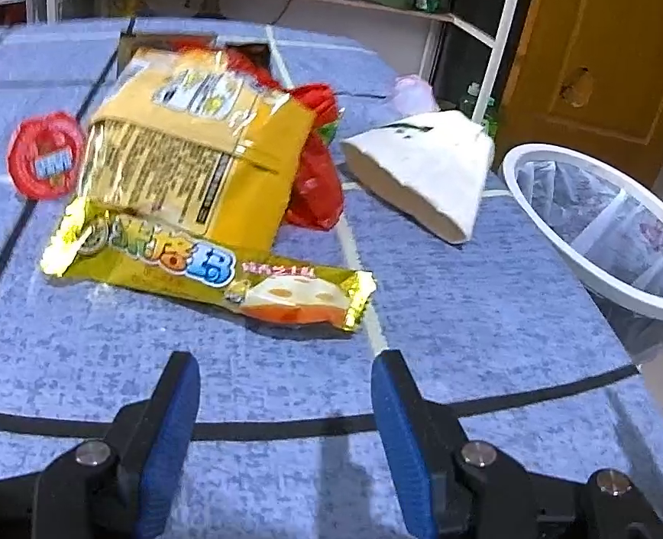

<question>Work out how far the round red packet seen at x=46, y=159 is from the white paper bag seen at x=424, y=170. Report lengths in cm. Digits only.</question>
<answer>20.8</answer>
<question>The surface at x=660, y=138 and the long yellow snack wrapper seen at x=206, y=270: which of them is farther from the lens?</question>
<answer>surface at x=660, y=138</answer>
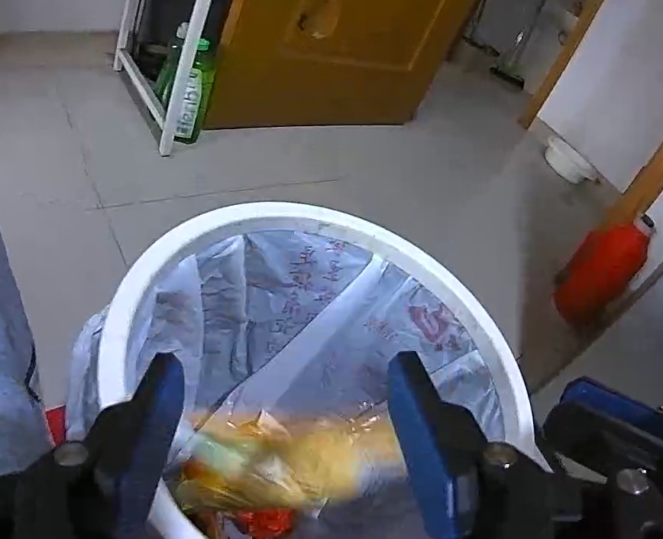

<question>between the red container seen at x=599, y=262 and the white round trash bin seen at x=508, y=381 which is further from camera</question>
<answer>red container</answer>
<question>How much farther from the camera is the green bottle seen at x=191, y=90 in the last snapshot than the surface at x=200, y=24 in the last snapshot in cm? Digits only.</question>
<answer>14.2</answer>
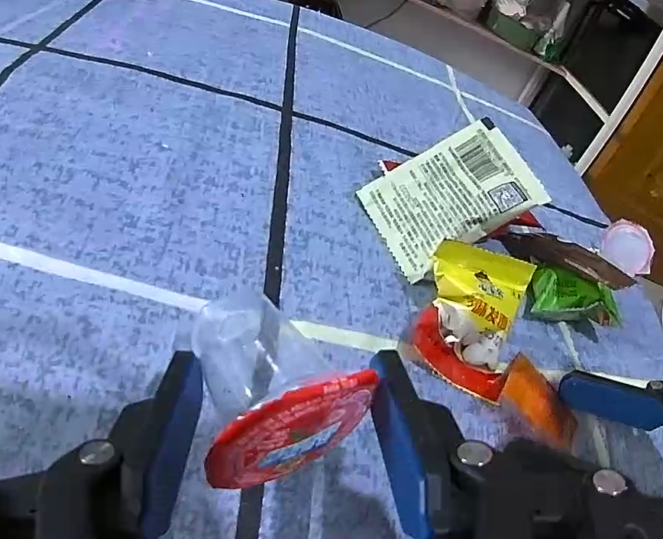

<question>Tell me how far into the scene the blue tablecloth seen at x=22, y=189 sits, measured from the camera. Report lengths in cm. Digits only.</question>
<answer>15.5</answer>
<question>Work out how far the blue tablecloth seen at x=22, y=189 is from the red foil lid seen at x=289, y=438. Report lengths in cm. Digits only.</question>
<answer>14.2</answer>
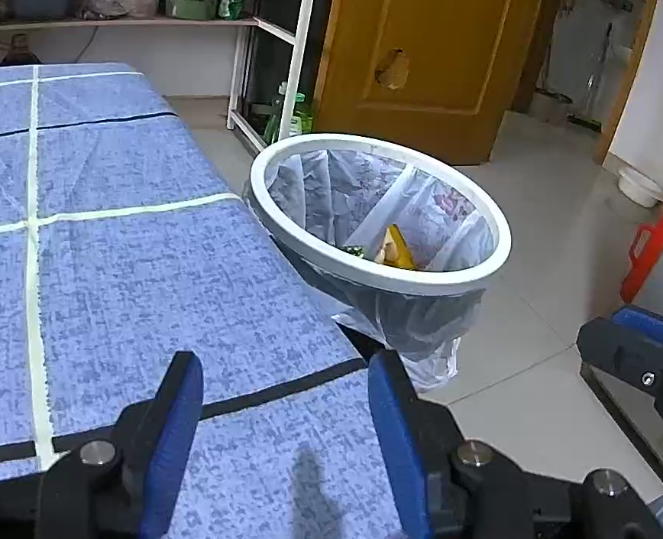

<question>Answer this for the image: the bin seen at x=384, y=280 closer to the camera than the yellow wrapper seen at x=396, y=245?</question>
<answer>Yes.</answer>
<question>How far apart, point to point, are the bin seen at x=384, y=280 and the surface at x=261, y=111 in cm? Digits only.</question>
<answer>115.4</answer>
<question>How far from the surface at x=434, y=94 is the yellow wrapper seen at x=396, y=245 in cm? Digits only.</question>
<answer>108.7</answer>
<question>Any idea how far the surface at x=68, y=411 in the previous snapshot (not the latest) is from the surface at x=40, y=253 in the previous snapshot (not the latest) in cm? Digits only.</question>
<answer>6.1</answer>
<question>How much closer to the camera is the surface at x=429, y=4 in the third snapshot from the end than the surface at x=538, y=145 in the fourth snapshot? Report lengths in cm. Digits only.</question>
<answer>107.2</answer>
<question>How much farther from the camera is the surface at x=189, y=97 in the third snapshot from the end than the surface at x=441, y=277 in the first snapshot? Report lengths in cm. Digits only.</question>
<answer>65.7</answer>
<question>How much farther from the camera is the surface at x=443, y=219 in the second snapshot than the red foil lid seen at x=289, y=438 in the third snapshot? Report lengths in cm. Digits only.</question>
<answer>111.5</answer>
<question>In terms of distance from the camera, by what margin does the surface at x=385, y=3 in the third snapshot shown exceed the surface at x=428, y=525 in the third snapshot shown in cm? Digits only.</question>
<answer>104.4</answer>
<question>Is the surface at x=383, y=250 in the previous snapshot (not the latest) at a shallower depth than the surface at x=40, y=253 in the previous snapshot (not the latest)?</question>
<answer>No.</answer>
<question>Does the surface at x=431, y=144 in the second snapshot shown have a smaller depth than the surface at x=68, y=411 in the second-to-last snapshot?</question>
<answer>No.</answer>
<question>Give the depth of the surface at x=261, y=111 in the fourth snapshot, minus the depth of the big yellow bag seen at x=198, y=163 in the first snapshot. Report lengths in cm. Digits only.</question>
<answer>115.2</answer>
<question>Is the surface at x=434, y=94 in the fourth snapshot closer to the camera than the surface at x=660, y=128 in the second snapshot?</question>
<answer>Yes.</answer>
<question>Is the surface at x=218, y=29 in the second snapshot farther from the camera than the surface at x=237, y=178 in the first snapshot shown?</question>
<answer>Yes.</answer>
